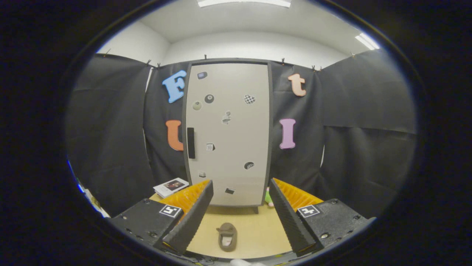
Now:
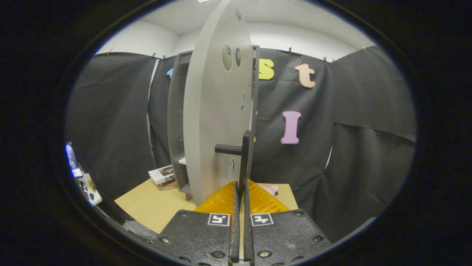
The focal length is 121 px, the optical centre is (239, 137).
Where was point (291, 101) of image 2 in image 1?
[286, 110]
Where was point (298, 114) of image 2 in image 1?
[293, 121]
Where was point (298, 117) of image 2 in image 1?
[293, 124]
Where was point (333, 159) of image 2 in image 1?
[326, 157]
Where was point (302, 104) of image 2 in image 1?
[296, 111]
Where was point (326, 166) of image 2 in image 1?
[321, 164]
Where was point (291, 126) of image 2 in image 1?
[288, 132]
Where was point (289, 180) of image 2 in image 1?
[290, 181]
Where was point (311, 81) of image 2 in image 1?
[302, 89]
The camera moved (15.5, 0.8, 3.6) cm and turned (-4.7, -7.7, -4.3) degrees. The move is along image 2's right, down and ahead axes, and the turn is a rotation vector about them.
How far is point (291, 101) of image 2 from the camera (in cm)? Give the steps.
In image 1: (286, 110)
Lens distortion: too large to triangulate
Depth by eye ≈ 90.8 cm
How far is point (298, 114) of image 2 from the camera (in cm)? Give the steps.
In image 1: (293, 121)
Lens distortion: too large to triangulate
Depth by eye ≈ 91.5 cm
